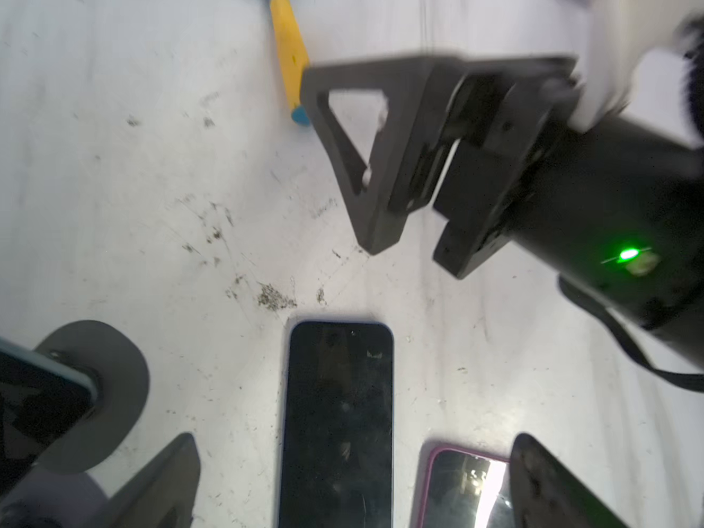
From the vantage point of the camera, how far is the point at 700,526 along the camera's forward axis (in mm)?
241

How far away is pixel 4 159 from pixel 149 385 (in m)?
0.194

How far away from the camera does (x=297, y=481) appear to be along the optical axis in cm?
23.3

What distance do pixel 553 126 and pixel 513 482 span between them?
95mm

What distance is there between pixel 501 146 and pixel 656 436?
269mm

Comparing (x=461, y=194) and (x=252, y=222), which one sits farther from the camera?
(x=252, y=222)

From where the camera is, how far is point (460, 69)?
93 mm

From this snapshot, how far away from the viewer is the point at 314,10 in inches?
12.12

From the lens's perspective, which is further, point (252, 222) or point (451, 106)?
point (252, 222)

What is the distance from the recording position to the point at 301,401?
0.781ft

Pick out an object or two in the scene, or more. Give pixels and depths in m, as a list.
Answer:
- phone (337, 435): 0.237 m
- stand (117, 378): 0.241 m
- bench (78, 132): 0.274 m

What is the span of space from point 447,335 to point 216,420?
6.54 inches

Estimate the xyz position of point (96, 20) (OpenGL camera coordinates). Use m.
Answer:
(-0.211, 0.189, -0.294)

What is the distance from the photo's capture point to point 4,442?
168 mm

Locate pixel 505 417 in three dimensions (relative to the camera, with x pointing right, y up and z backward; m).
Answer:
(0.107, -0.099, -0.249)

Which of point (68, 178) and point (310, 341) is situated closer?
point (310, 341)

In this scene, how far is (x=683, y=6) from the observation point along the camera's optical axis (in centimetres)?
10.3

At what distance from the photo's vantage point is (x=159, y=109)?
282 mm
